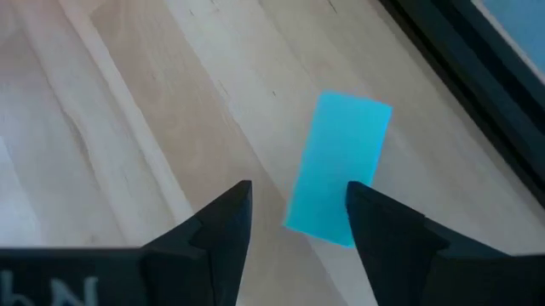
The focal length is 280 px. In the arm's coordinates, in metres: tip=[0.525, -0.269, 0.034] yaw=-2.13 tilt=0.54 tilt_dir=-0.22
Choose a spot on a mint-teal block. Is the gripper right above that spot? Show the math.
Mint-teal block: at (338, 166)
Where the gripper would land: (300, 197)
Gap right in the image ≈ 0.017 m
Gap up in the image ≈ 0.014 m
Image right, in the arm's axes = (cos(yaw), sin(yaw)) = (cos(-2.13), sin(-2.13)) = (-0.531, -0.848)
Image up, in the arm's axes = (-sin(yaw), cos(yaw)) = (0.848, -0.531)
Move = gap right × image right + gap up × image up = 0.017 × (-0.531, -0.848) + 0.014 × (0.848, -0.531) = (0.003, -0.022) m
New position = tip + move = (0.525, -0.269) + (0.003, -0.022) = (0.528, -0.291) m
Length of the move = √(0.003² + (-0.022)²) = 0.022 m
Lined up (within 0.02 m)? 0.022 ≥ 0.02, so no
